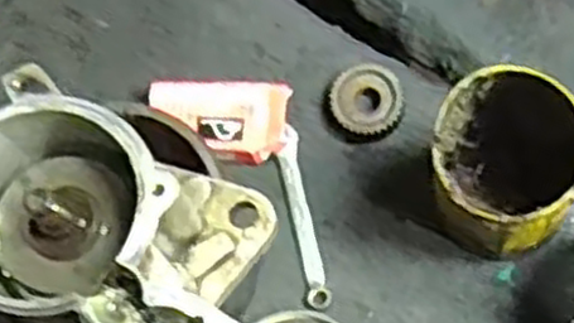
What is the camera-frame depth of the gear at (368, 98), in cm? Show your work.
Edge pixels: (323, 103), (404, 103)
True size parallel to the image plane ≈ 4.8 cm
Apparent size = 404 − 323 = 81 px
Focal length ≈ 950 px
Depth = focal length × true size ÷ apparent size = 950 × 4.8 ÷ 81 = 56.3 cm
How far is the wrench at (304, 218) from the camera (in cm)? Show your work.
Edge pixels: (285, 126), (323, 312)
True size parallel to the image plane ≈ 11.2 cm
Apparent size = √((323 − 285)² + (312 − 126)²) = 190 px
Depth = focal length × true size ÷ apparent size = 950 × 11.2 ÷ 190 = 56.0 cm
